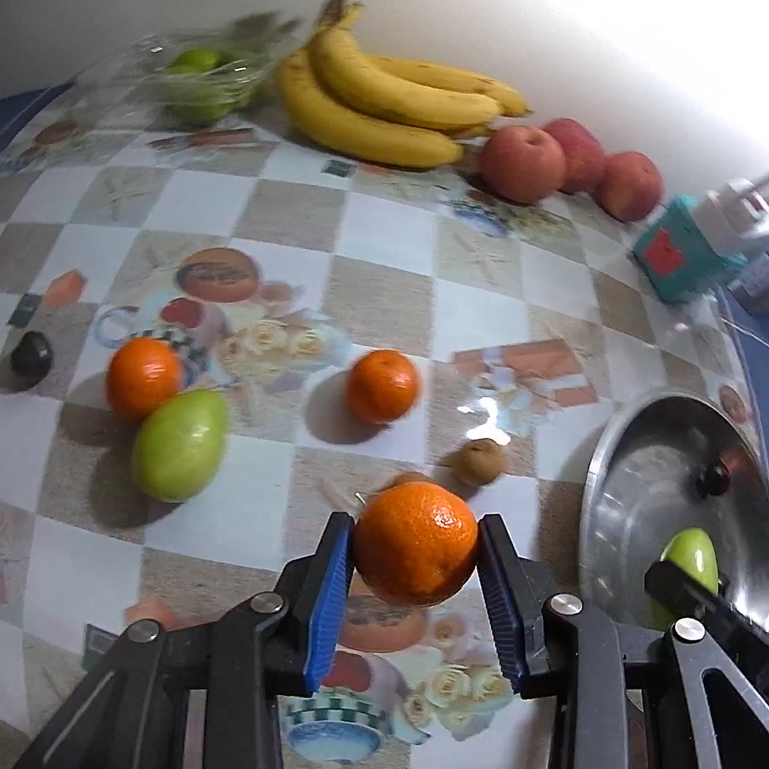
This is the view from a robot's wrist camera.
Estimate how far from the lens the brown kiwi is. -> 20.0 cm
Straight-line distance, the brown kiwi located at column 477, row 461 to the teal box located at column 681, row 251? -> 28.6 cm
Check whether the brown kiwi measures more than 6.3 cm from side to side. Return a boolean. -> false
For the teal box and the bowl, whose distance to the camera is larger? -> the teal box
